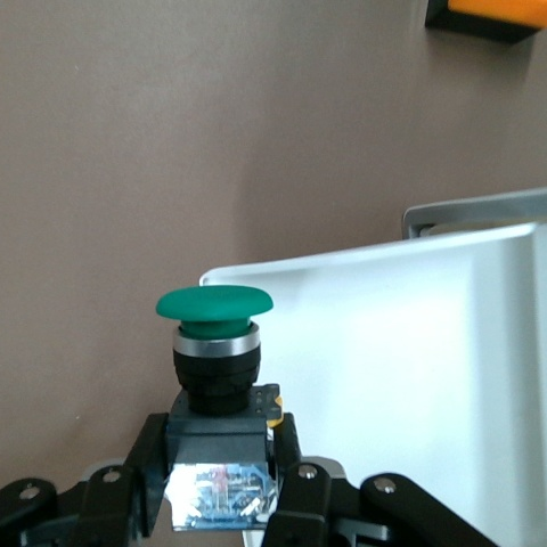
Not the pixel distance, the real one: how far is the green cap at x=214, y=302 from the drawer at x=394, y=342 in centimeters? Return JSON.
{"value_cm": 16.4}

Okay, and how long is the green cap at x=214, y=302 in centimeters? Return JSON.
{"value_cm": 3.4}

